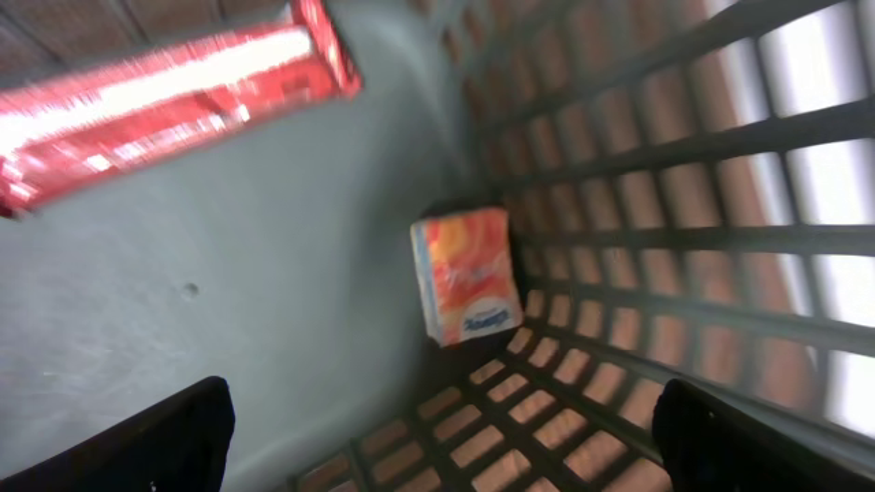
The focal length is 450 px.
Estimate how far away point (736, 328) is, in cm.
16.9
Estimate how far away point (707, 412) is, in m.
0.077
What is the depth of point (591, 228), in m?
0.220
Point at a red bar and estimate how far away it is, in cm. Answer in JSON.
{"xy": [163, 94], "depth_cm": 20.6}
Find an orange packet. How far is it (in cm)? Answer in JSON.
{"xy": [469, 278], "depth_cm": 26.0}
